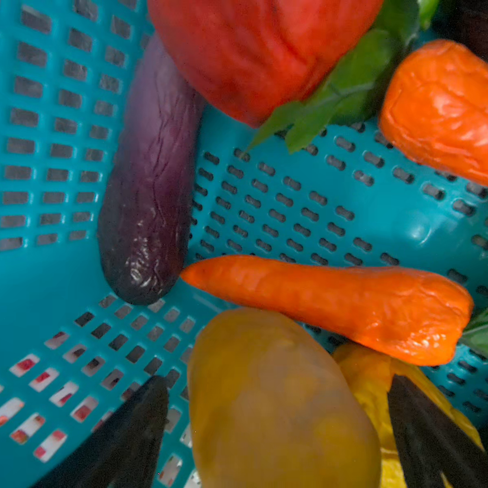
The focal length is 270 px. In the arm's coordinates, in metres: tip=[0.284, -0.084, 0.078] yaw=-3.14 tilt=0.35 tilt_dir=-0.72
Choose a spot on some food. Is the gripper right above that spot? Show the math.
Food: pixel (283, 429)
Spot straight below the gripper: (274, 391)
Gap right in the picture ≈ 0.008 m
Gap up in the picture ≈ 0.009 m (measured in the arm's xy plane; from this camera angle, the point appears below the landing spot)
Picture right, in the arm's axes = (cos(yaw), sin(yaw)) = (cos(-3.14), sin(-3.14)) = (-1.000, -0.002)
Picture up, in the arm's axes = (-sin(yaw), cos(yaw)) = (0.002, -1.000)
Move = gap right × picture right + gap up × picture up = 0.008 × (-1.000, -0.002) + 0.009 × (0.002, -1.000) = (-0.008, -0.009) m
Goal = tip + move = (0.284, -0.084) + (-0.008, -0.009) = (0.276, -0.093) m
Length of the move = √((-0.008)² + (-0.009)²) = 0.012 m
Lined up (within 0.02 m)? 0.012 < 0.02, so yes
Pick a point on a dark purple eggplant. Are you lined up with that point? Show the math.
Dark purple eggplant: pixel (147, 202)
Spot straight below the gripper: (274, 391)
Gap right in the picture ≈ -0.065 m
Gap up in the picture ≈ 0.056 m
Picture right, in the arm's axes = (cos(yaw), sin(yaw)) = (cos(-3.14), sin(-3.14)) = (-1.000, -0.002)
Picture up, in the arm's axes = (-sin(yaw), cos(yaw)) = (0.002, -1.000)
Move = gap right × picture right + gap up × picture up = -0.065 × (-1.000, -0.002) + 0.056 × (0.002, -1.000) = (0.065, -0.056) m
Goal = tip + move = (0.284, -0.084) + (0.065, -0.056) = (0.349, -0.140) m
Length of the move = √(0.065² + (-0.056)²) = 0.086 m
Lined up (within 0.02 m)? 0.086 ≥ 0.02, so no
